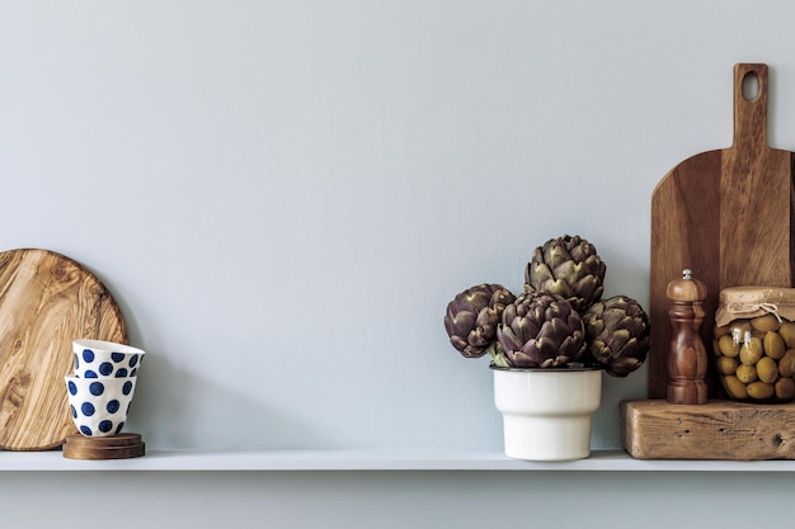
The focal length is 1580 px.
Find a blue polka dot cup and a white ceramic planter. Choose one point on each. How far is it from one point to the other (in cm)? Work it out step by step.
Blue polka dot cup: at (99, 404), depth: about 194.8 cm
White ceramic planter: at (547, 411), depth: about 189.8 cm
Difference across the image: about 54.7 cm
Depth difference = 194.8 - 189.8 = 5.0 cm
Distance = sqrt(difference across the image^2 + depth difference^2) = sqrt(54.7^2 + 5.0^2) = 54.9 cm
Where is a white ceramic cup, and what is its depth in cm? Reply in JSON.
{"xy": [106, 359], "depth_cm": 194.2}
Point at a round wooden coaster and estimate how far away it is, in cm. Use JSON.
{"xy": [104, 447], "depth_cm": 194.0}
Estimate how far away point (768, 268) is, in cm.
200.0
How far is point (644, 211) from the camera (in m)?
2.02
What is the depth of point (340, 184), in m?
2.03
